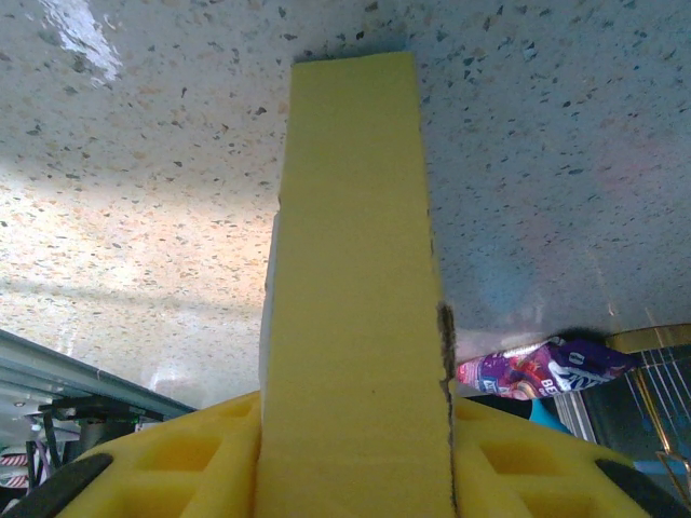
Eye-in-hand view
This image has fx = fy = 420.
Can you tell how far the box at (351, 216) is from the camera (cm)? About 8.3 cm
Report the depth value at the spot at pixel (50, 209). Give it in cm. About 15.0 cm
does the spot at pixel (301, 164) sit further than 6 cm away from the lens Yes
Camera distance of the purple snack packet at (529, 369) (cm)? About 43.7 cm
is the spot at pixel (417, 111) closer than 5 cm to the camera No
